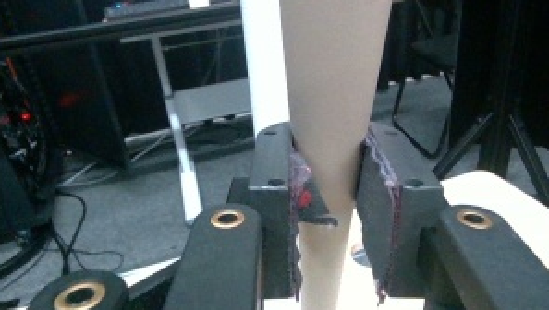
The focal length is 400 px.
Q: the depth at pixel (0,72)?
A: About 160.3cm.
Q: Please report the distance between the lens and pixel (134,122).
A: Pixel (134,122) sits about 192.7cm away.
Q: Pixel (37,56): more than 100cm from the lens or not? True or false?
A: true
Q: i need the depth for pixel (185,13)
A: Close to 98.6cm.
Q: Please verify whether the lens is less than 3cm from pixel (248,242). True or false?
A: false
